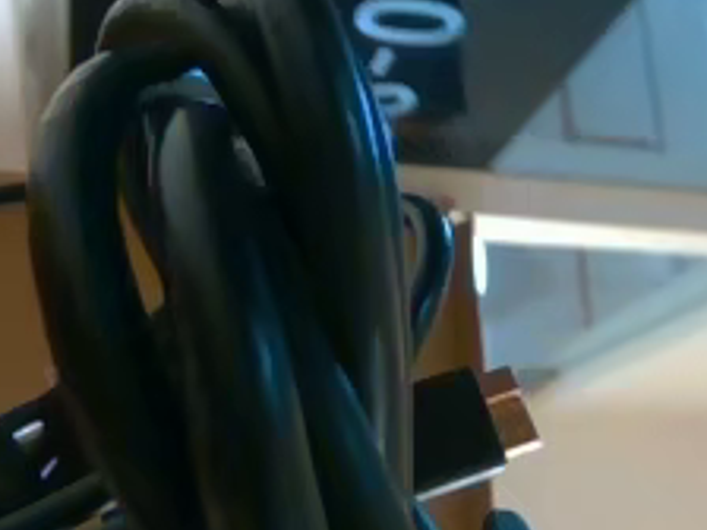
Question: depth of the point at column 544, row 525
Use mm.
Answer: About 2172 mm.

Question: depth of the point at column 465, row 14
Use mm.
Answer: About 824 mm.

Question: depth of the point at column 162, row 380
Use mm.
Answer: About 85 mm.

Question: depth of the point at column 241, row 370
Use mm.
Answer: About 78 mm.

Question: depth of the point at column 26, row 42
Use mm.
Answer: About 774 mm.

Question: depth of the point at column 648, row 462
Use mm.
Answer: About 2236 mm.

